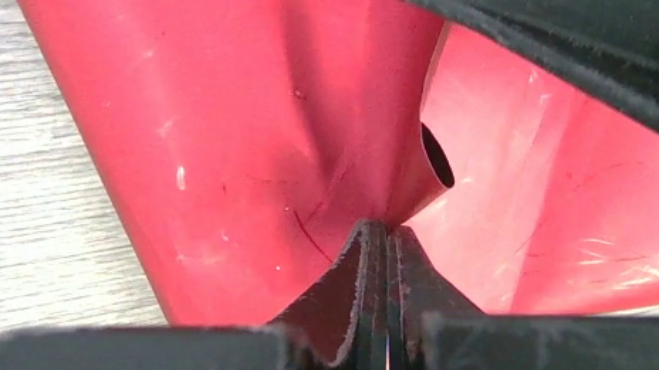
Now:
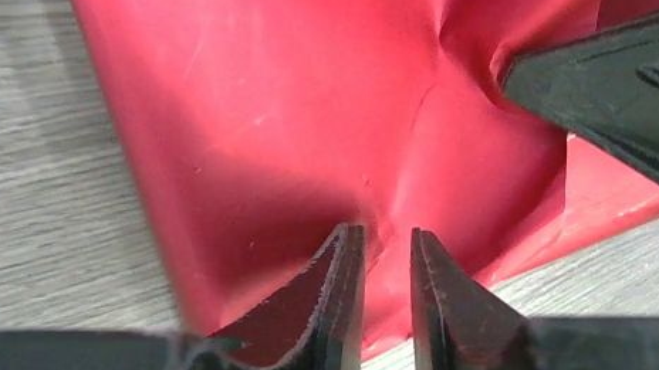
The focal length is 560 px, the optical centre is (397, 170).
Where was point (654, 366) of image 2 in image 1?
on the gripper
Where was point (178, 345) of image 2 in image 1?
on the gripper
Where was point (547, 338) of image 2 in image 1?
on the gripper
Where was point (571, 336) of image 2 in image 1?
on the gripper
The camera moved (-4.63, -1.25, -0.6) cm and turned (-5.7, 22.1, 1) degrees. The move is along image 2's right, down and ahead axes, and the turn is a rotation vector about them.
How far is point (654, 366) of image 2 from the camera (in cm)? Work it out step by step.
Match in image 1: it moves with the camera, so can't triangulate
Depth by eye ≈ 3.3 cm
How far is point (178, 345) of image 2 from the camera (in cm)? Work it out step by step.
Match in image 1: it moves with the camera, so can't triangulate
Depth by eye ≈ 3.3 cm
